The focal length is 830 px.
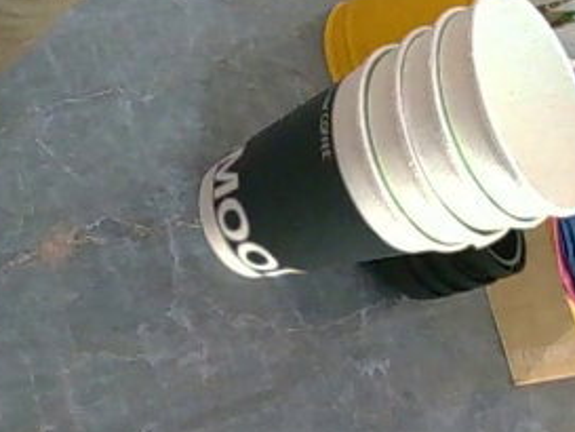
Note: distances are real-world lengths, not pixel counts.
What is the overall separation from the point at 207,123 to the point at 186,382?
132 millimetres

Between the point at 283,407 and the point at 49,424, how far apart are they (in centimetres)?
12.9

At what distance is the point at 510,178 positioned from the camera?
0.951ft

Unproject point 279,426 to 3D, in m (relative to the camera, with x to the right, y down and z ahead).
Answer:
(-0.004, 0.102, 0.393)

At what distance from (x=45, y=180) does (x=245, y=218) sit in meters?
0.088

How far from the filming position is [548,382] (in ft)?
1.993

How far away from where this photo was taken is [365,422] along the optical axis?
1.451 feet

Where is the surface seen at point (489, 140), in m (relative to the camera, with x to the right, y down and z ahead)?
(0.068, -0.025, 0.284)

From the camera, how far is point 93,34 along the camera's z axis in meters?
0.376

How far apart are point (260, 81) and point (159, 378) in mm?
181

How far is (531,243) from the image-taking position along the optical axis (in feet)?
1.784

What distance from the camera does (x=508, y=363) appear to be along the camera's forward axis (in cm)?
57.1

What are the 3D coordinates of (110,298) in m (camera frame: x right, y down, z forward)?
(-0.074, 0.035, 0.342)

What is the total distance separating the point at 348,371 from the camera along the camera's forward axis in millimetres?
443

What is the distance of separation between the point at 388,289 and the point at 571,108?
0.593ft

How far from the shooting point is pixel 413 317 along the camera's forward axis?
1.645 ft

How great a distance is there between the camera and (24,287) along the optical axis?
0.314m

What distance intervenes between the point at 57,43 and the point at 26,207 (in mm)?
79
